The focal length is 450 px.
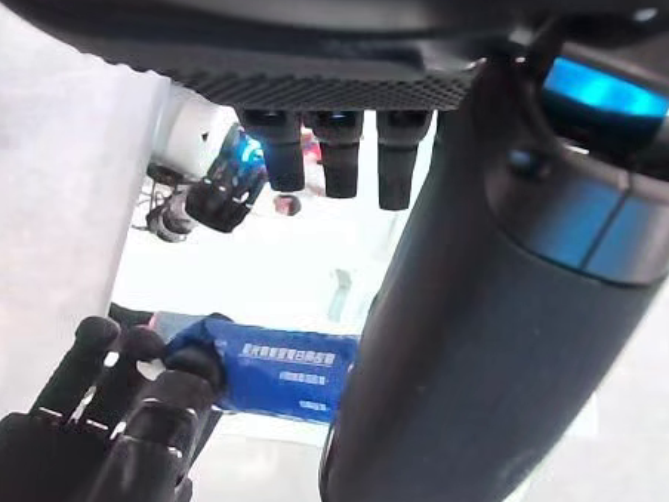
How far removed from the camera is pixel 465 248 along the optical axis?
0.198 ft

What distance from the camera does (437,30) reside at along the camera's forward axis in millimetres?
51

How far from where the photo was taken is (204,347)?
19.2cm

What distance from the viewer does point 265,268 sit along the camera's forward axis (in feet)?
1.542

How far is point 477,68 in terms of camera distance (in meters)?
0.060

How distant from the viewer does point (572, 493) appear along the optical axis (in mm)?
606

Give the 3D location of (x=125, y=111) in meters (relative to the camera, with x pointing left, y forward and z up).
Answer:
(0.185, 0.423, 0.125)

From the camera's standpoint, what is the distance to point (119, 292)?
18.43 inches

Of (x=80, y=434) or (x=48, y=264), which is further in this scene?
(x=48, y=264)

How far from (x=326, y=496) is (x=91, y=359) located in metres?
0.134

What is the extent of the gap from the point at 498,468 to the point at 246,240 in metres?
0.403

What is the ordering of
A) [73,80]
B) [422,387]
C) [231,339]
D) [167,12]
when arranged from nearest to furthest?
[167,12]
[422,387]
[231,339]
[73,80]

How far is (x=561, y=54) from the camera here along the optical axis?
0.049 meters

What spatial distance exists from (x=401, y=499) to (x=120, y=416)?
0.134 m

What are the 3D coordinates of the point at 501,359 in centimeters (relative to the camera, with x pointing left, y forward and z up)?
(-2.5, 6.5, -1.6)

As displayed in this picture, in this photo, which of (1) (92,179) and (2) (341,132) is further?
(1) (92,179)

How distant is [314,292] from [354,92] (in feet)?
1.318

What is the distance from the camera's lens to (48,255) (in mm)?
454

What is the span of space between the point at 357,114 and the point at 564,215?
0.313 ft

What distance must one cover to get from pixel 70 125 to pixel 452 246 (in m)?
0.451

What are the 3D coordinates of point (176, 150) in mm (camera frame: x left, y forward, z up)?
(144, 435, 94)

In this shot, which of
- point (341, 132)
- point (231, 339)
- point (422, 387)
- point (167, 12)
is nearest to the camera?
point (167, 12)

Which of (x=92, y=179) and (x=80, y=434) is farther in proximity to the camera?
(x=92, y=179)
